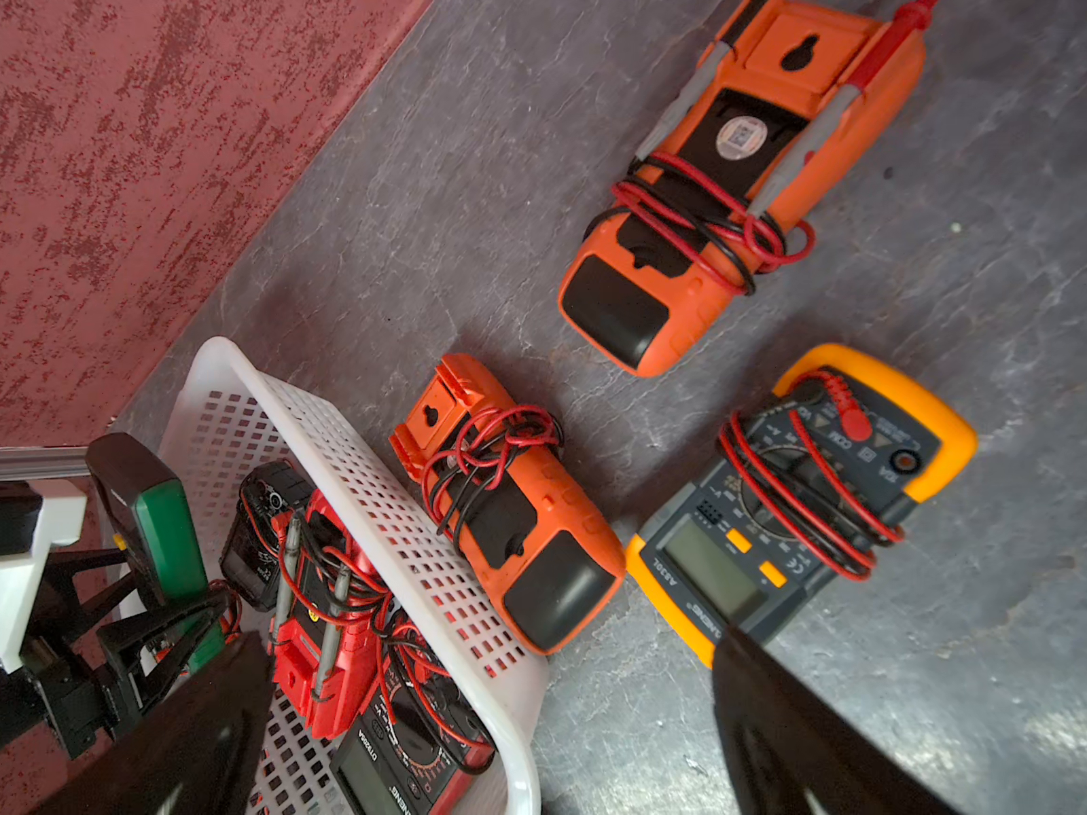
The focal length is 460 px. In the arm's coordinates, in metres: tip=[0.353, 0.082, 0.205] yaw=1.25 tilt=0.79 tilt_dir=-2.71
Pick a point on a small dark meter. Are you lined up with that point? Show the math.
Small dark meter: at (262, 536)
Where the gripper would land, going straight down: (668, 532)
Gap right in the image ≈ -0.313 m
Gap up in the image ≈ -0.035 m
Image right, in the arm's axes = (cos(yaw), sin(yaw)) = (cos(1.25), sin(1.25)) = (0.315, 0.949)
Image up, in the arm's axes = (-sin(yaw), cos(yaw)) = (-0.949, 0.315)
Move = gap right × image right + gap up × image up = -0.313 × (0.315, 0.949) + (-0.035) × (-0.949, 0.315) = (-0.065, -0.308) m
Target = tip + move = (0.353, 0.082) + (-0.065, -0.308) = (0.288, -0.226) m
Length of the move = √((-0.065)² + (-0.308)²) = 0.315 m
Lined up (within 0.02 m)? 0.315 ≥ 0.02, so no
